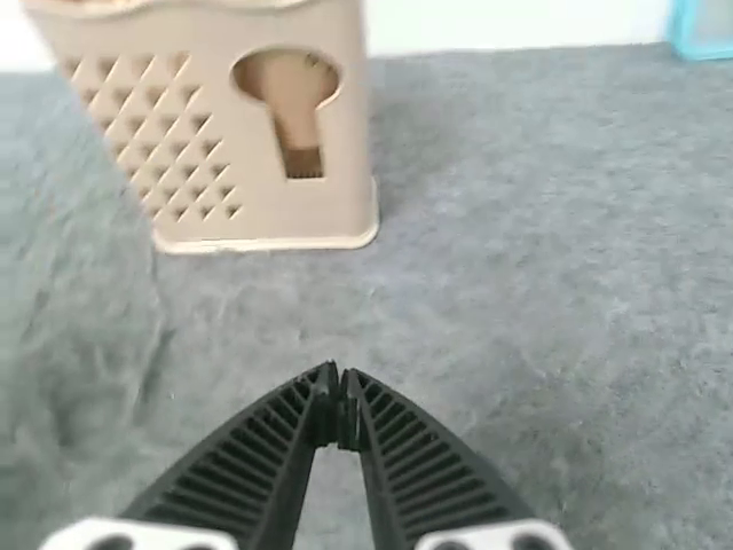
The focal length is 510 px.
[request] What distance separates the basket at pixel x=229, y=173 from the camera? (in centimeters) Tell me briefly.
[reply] Maybe 28.1 centimeters.
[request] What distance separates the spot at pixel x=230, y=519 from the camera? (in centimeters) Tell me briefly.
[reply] Maybe 8.0 centimeters.
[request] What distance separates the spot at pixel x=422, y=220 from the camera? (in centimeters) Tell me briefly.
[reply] Maybe 32.8 centimeters.
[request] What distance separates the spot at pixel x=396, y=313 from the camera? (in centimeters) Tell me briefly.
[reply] Maybe 28.8 centimeters.
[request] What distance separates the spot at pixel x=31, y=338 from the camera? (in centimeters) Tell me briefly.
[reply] Maybe 29.6 centimeters.
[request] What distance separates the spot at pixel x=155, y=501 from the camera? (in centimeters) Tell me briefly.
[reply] Maybe 8.0 centimeters.
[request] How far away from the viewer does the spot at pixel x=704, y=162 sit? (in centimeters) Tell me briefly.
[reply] The spot at pixel x=704, y=162 sits about 33.8 centimeters away.
